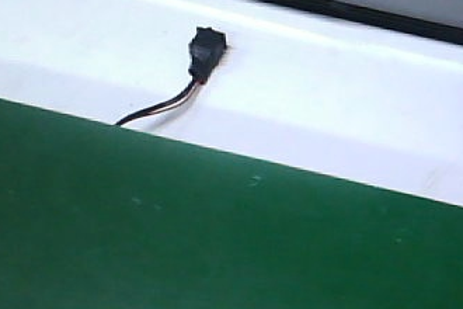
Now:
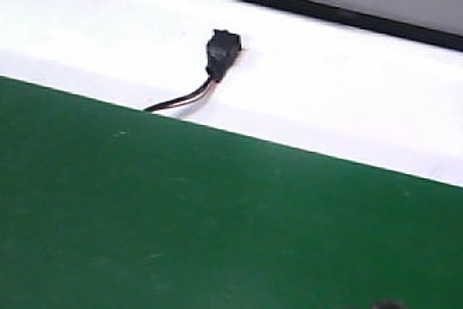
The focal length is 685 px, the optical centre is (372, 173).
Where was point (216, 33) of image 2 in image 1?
[200, 31]
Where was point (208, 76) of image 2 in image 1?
[191, 78]
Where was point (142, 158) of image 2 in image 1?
[116, 179]
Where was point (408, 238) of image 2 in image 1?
[400, 263]
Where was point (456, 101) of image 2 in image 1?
[454, 100]
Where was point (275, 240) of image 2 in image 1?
[258, 269]
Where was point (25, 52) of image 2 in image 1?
[0, 56]
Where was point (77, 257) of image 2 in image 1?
[48, 292]
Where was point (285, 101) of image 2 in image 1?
[273, 104]
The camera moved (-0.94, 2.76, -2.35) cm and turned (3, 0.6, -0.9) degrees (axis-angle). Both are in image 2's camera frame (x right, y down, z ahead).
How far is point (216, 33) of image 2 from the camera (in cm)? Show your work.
In image 1: (200, 31)
Lens distortion: small
Without the rotation = (200, 31) rotated by (-3, -0.6, 0.9) degrees = (196, 65)
Disparity in y = 65 - 33 = 32 px
Pixels from centre = 65 - 173 = -108 px
Depth = (focal length * move down - pixels from centre * move ahead) / disparity = (685 * 2.76 - (-108) * (-2.35)) / 32 = (1890.6 - 253.8) / 32 = 1636.8 / 32 = 51.1 cm
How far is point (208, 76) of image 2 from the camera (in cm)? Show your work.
In image 1: (191, 78)
Lens distortion: small
Without the rotation = (191, 78) rotated by (-3, -0.6, 0.9) degrees = (186, 111)
Disparity in y = 111 - 76 = 35 px
Pixels from centre = 111 - 173 = -62 px
Depth = (focal length * move down - pixels from centre * move ahead) / disparity = (685 * 2.76 - (-62) * (-2.35)) / 35 = (1890.6 - 145.7) / 35 = 1744.9 / 35 = 49.9 cm
